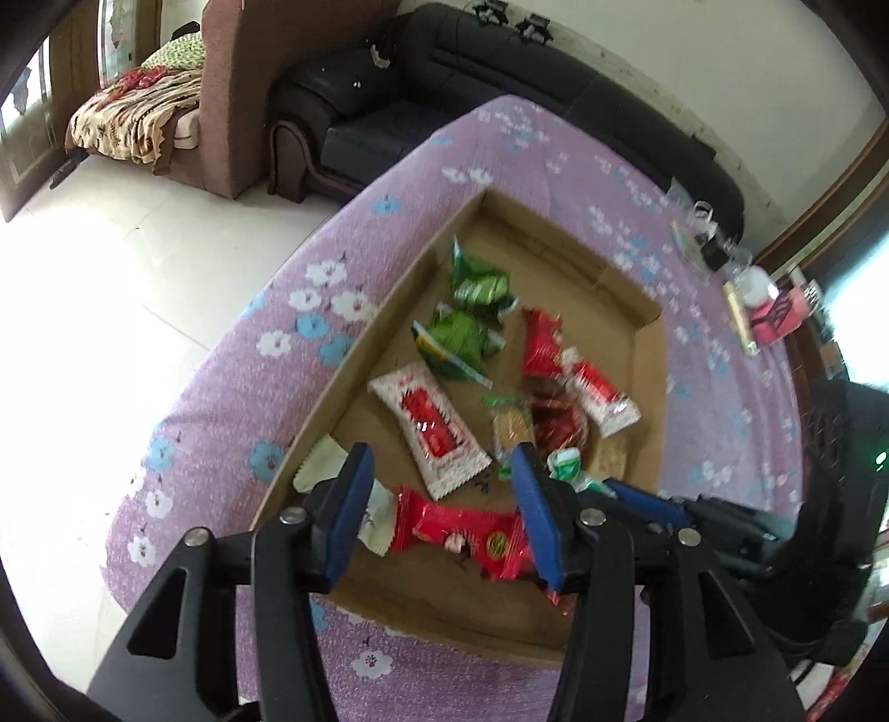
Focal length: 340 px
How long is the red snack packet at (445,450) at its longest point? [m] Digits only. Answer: 0.070
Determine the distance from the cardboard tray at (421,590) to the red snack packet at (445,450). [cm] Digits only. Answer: 7.7
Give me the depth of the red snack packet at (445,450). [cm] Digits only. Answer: 17.6
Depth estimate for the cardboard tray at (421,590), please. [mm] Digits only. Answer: 148
